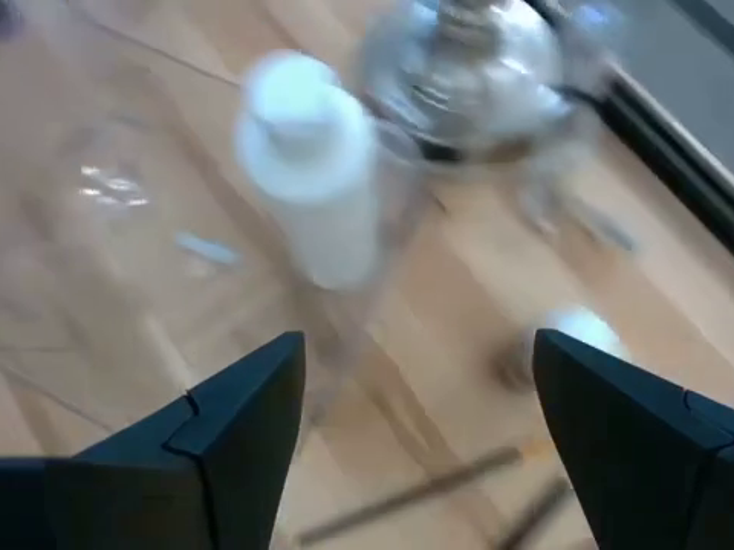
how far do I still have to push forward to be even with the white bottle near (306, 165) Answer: 7.5cm along the approach axis.
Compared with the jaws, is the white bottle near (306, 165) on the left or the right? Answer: Easy: left.
